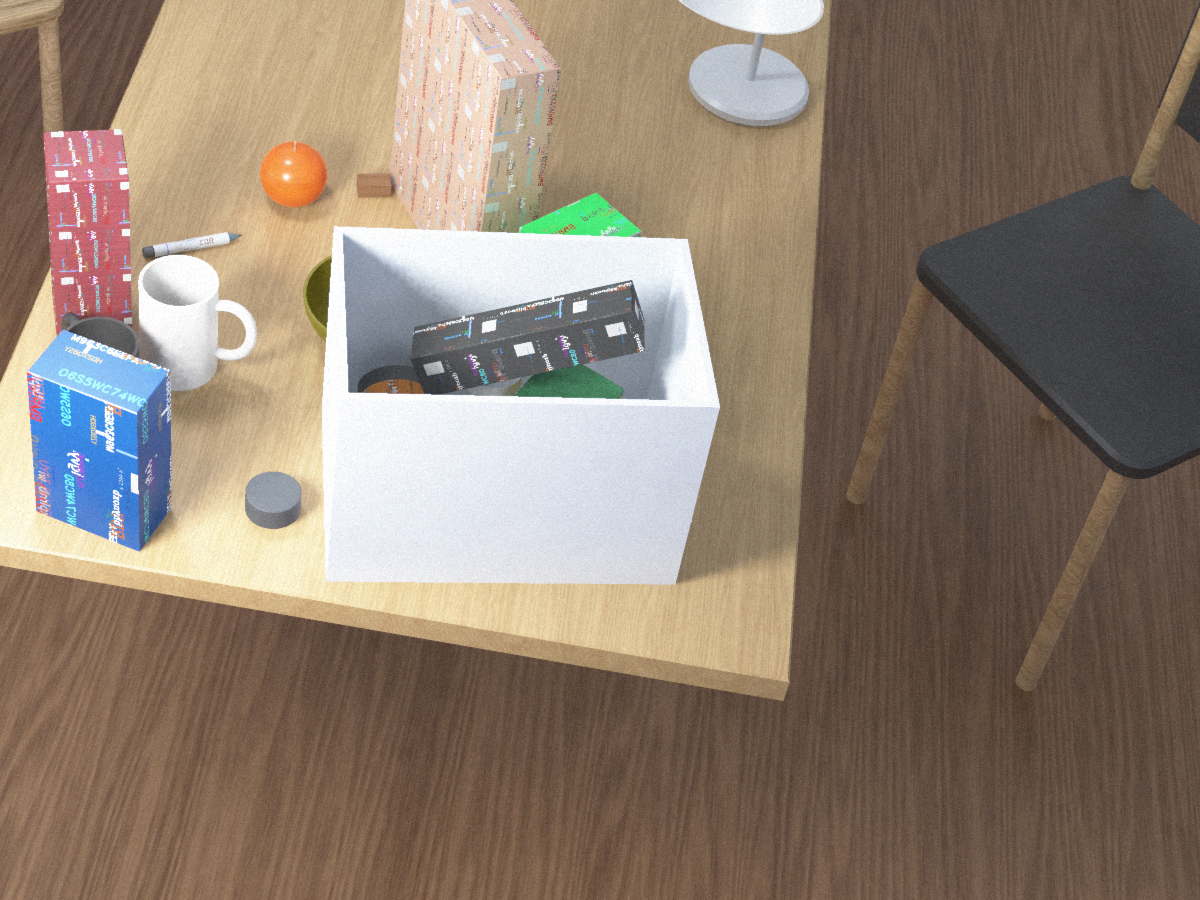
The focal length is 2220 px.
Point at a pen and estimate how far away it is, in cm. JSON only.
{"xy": [188, 244], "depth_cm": 211.5}
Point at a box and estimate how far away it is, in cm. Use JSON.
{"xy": [472, 116], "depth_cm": 199.0}
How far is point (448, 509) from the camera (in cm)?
181.7
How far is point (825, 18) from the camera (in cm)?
253.3
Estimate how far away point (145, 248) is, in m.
2.101
